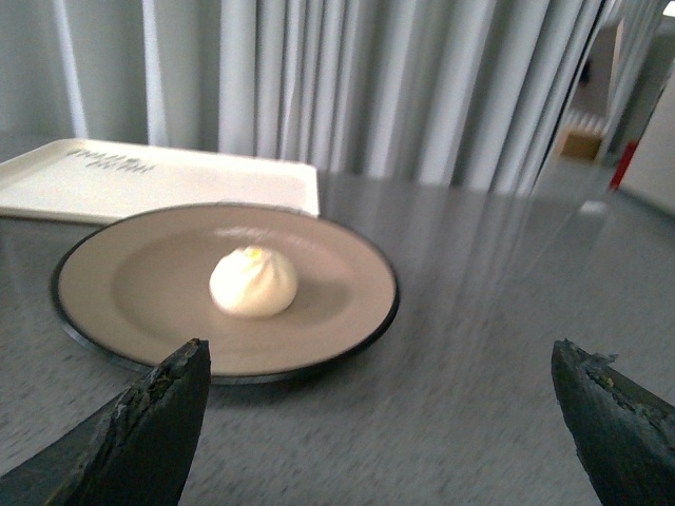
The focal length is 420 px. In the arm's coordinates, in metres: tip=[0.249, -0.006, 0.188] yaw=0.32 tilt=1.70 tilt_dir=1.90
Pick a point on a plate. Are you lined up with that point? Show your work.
Plate: pixel (130, 289)
Going straight down, the gripper lands: below the picture
Gap right in the picture ≈ -0.135 m
Gap up in the picture ≈ 0.167 m
Picture right, in the arm's axes = (cos(yaw), sin(yaw)) = (cos(0.32), sin(0.32)) = (0.949, 0.315)
Picture up, in the arm's axes = (-sin(yaw), cos(yaw)) = (-0.315, 0.949)
Move = gap right × picture right + gap up × picture up = -0.135 × (0.949, 0.315) + 0.167 × (-0.315, 0.949) = (-0.181, 0.116) m
Target = tip + move = (0.249, -0.006) + (-0.181, 0.116) = (0.068, 0.110) m
Length of the move = √((-0.181)² + 0.116²) = 0.215 m
Lined up (within 0.02 m)? 0.215 ≥ 0.02, so no
